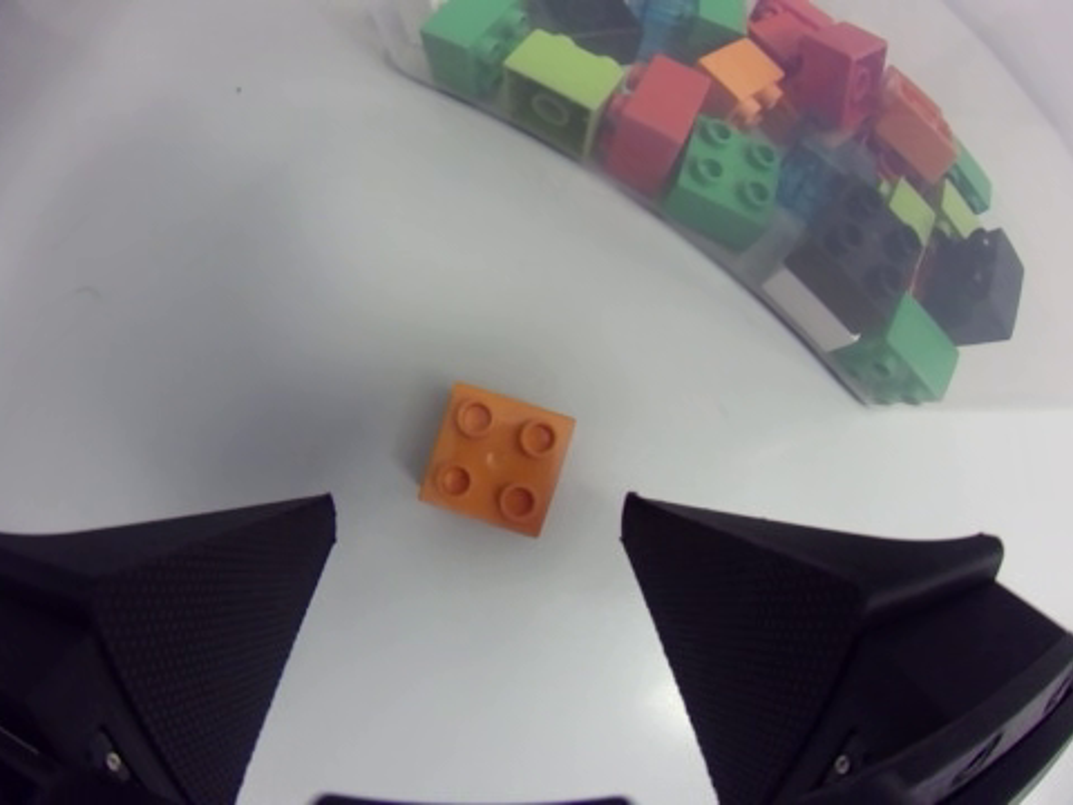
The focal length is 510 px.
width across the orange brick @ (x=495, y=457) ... 3.2 cm
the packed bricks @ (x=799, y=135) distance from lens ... 8.0 cm
